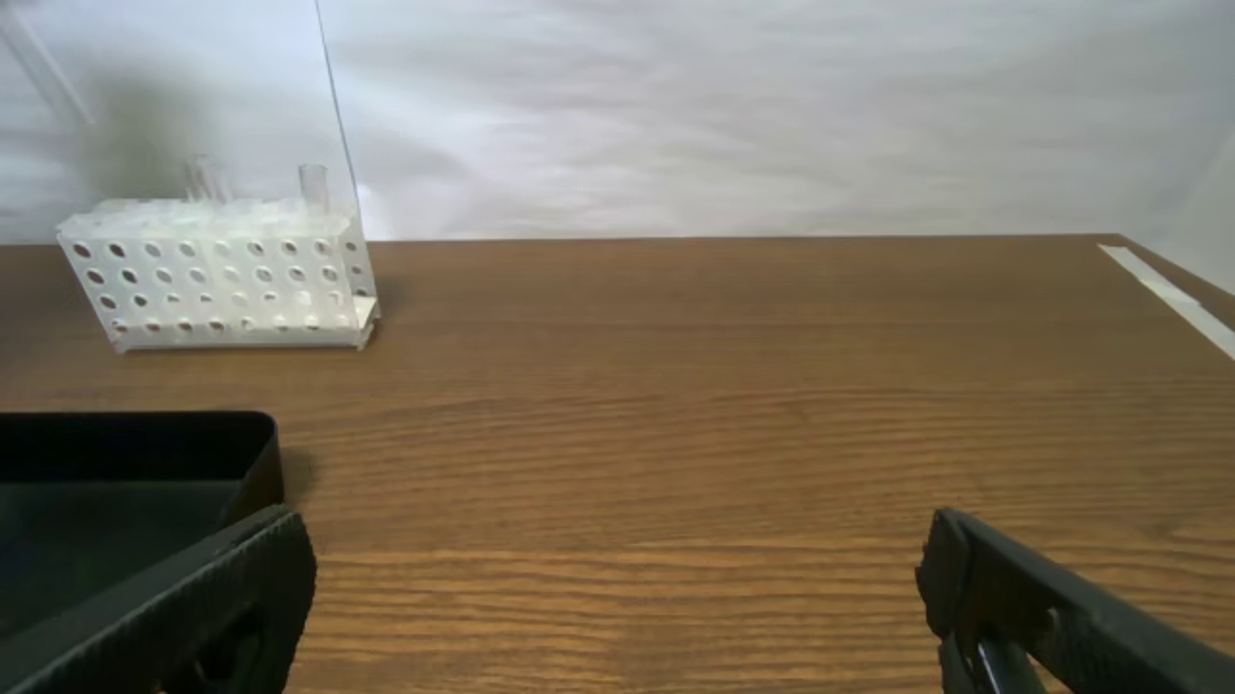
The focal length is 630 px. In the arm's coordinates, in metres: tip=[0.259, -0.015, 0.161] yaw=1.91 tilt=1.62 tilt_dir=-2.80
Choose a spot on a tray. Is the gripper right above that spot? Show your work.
Tray: at (136, 482)
Going straight down, the gripper lands: below the image
Gap right in the image ≈ -0.268 m
Gap up in the image ≈ 0.160 m
Image right, in the arm's axes = (cos(yaw), sin(yaw)) = (cos(1.91), sin(1.91)) = (-0.333, 0.943)
Image up, in the arm's axes = (-sin(yaw), cos(yaw)) = (-0.943, -0.333)
Move = gap right × image right + gap up × image up = -0.268 × (-0.333, 0.943) + 0.160 × (-0.943, -0.333) = (-0.062, -0.306) m
Target = tip + move = (0.259, -0.015) + (-0.062, -0.306) = (0.197, -0.321) m
Distance to move = √((-0.062)² + (-0.306)²) = 0.312 m
Lined up (within 0.02 m)? 0.312 ≥ 0.02, so no
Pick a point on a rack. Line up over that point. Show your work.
Rack: at (222, 280)
Going straight down, the gripper lands: below the image
Gap right in the image ≈ -0.288 m
Gap up in the image ≈ 0.299 m
Image right, in the arm's axes = (cos(yaw), sin(yaw)) = (cos(1.91), sin(1.91)) = (-0.333, 0.943)
Image up, in the arm's axes = (-sin(yaw), cos(yaw)) = (-0.943, -0.333)
Move = gap right × image right + gap up × image up = -0.288 × (-0.333, 0.943) + 0.299 × (-0.943, -0.333) = (-0.186, -0.371) m
Target = tip + move = (0.259, -0.015) + (-0.186, -0.371) = (0.073, -0.386) m
Distance to move = √((-0.186)² + (-0.371)²) = 0.415 m
Lined up before the move (within 0.02 m)? 0.415 ≥ 0.02, so no
